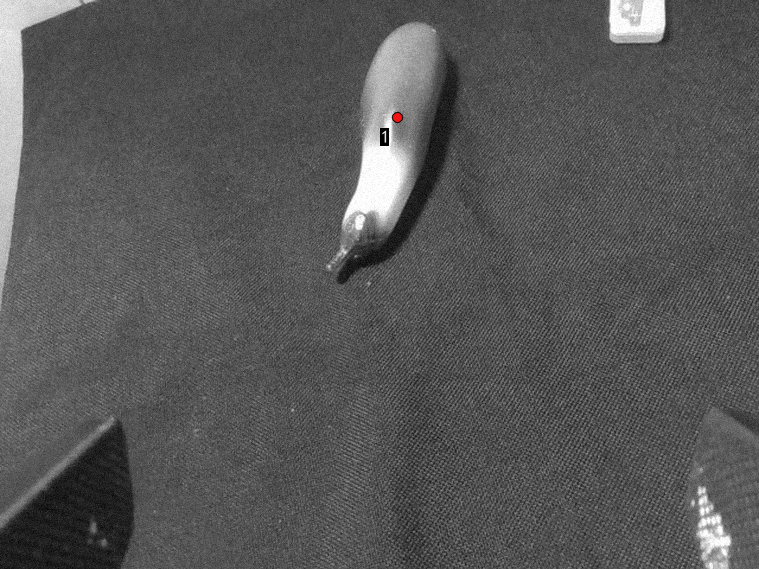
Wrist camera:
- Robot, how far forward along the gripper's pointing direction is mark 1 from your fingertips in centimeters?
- 29.8 cm
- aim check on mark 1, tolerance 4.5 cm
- Yes
